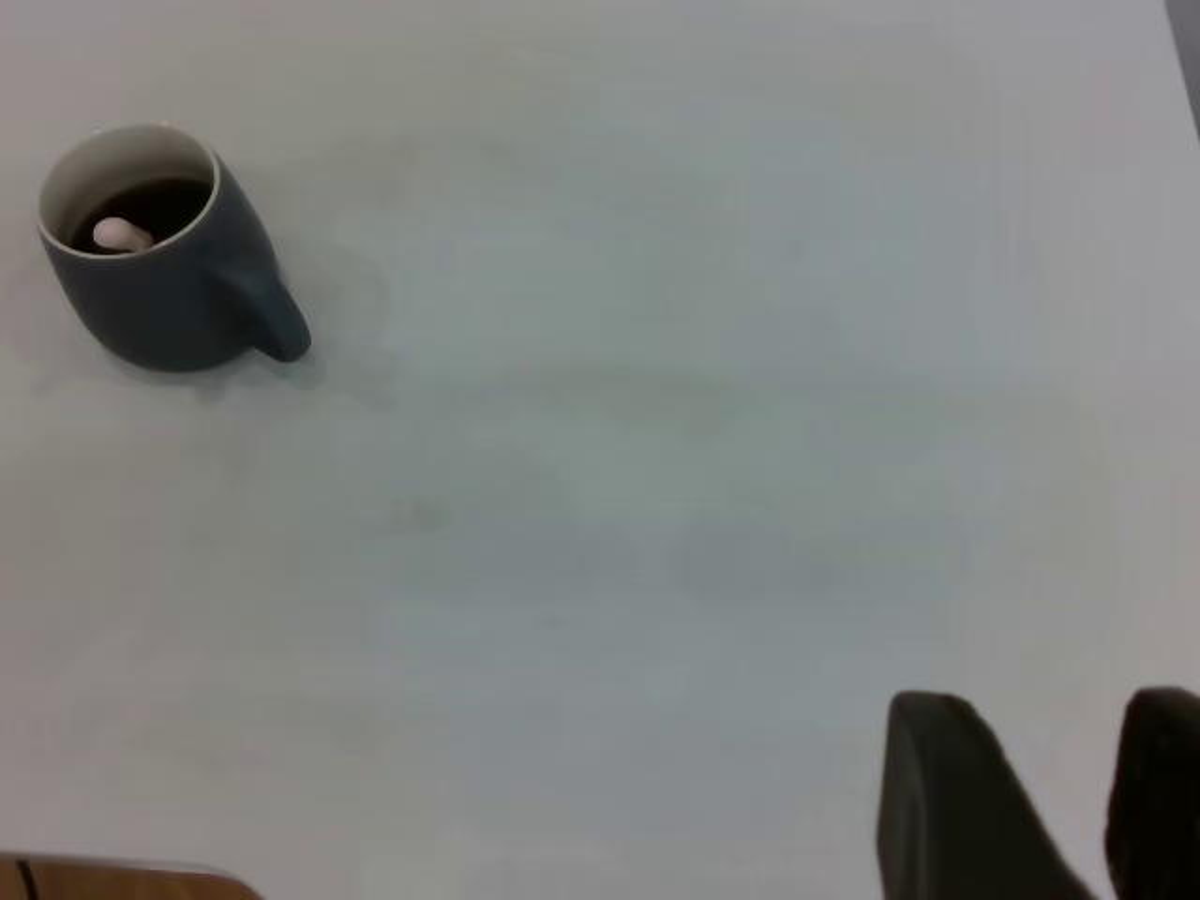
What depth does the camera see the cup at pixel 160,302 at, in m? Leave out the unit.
0.516
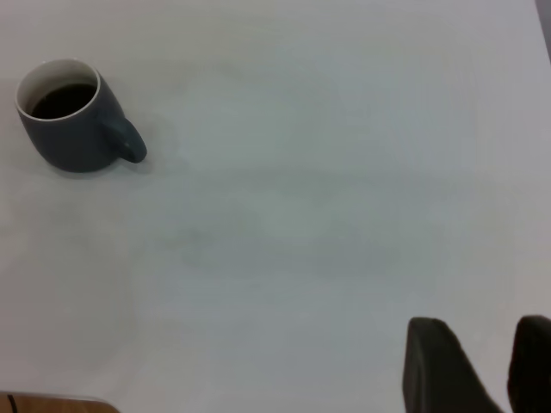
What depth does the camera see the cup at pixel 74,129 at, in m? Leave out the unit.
0.506
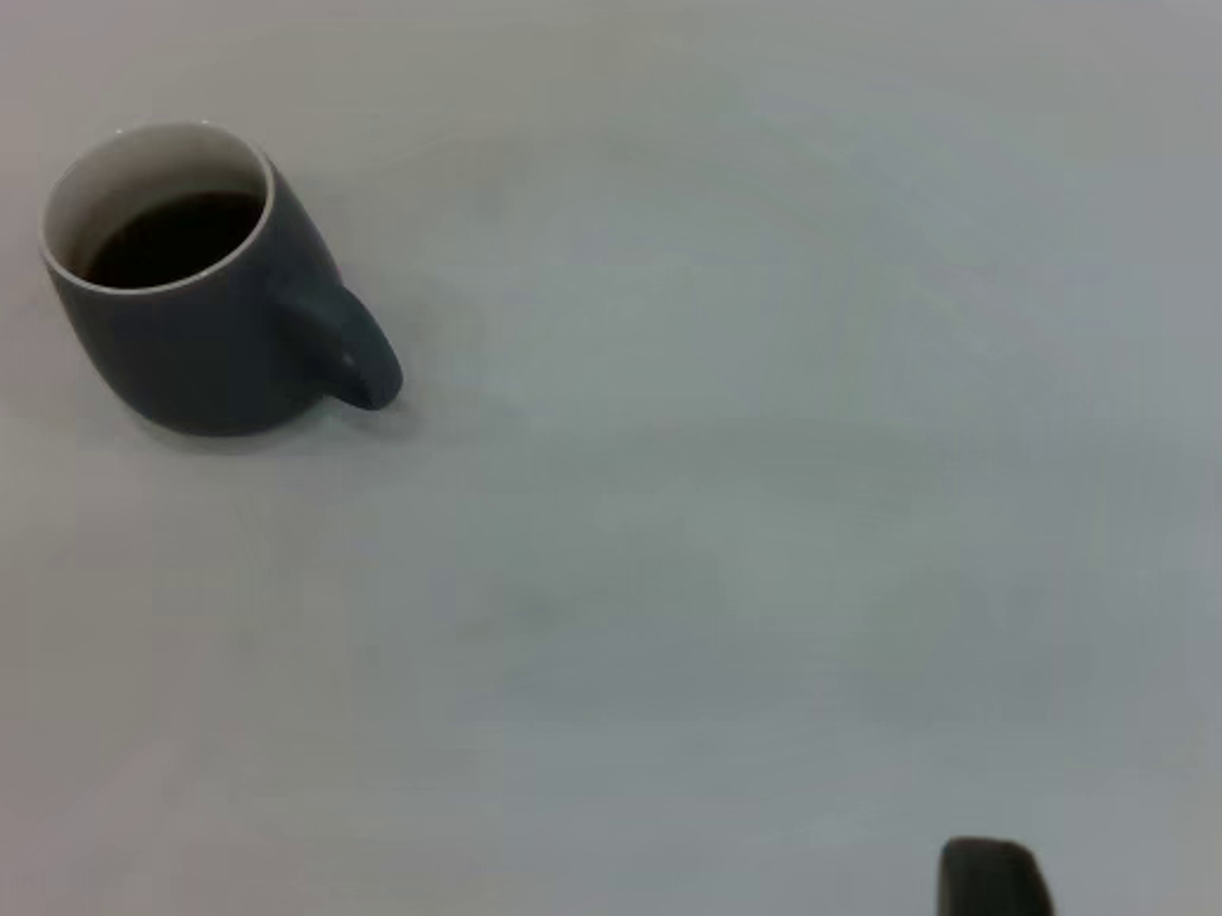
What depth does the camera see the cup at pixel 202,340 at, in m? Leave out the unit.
0.514
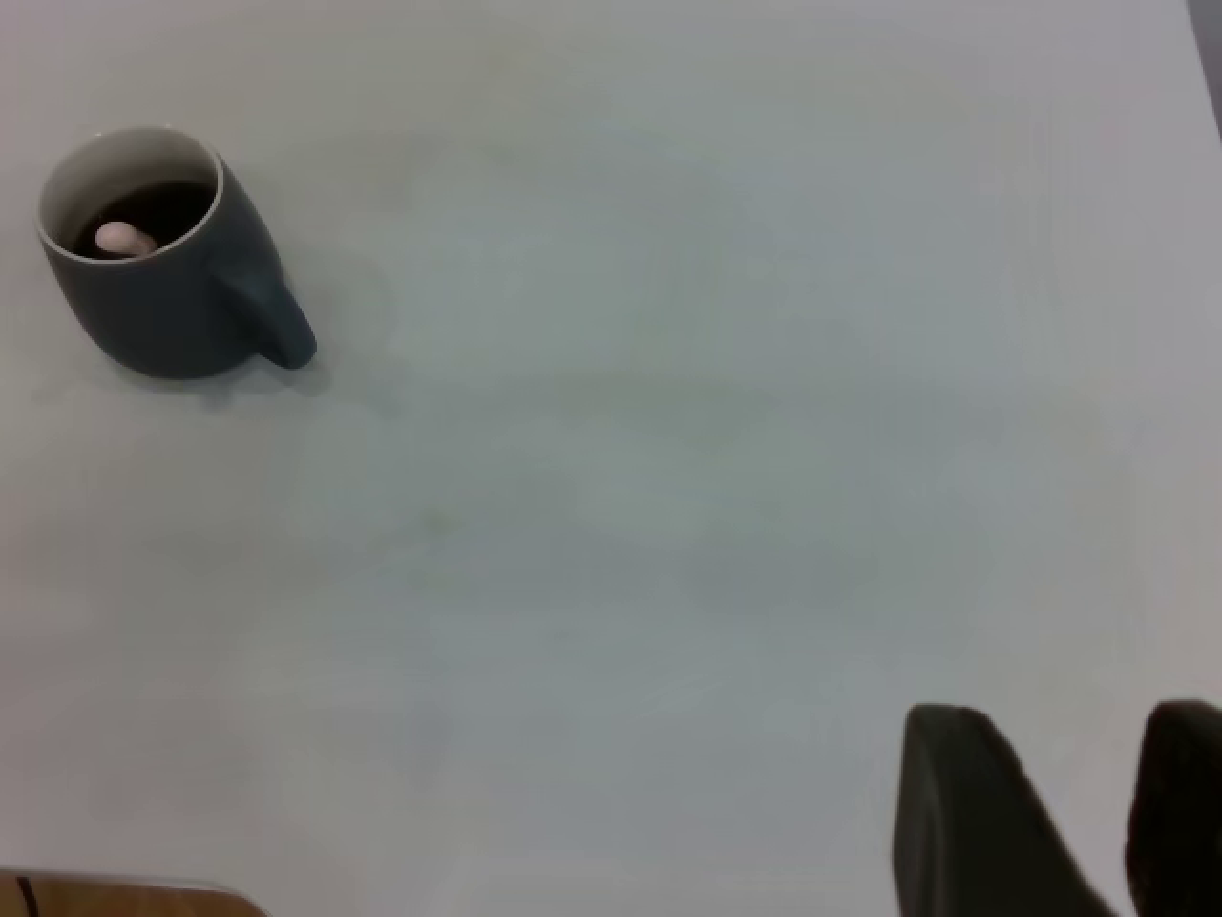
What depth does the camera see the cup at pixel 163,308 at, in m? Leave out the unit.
0.516
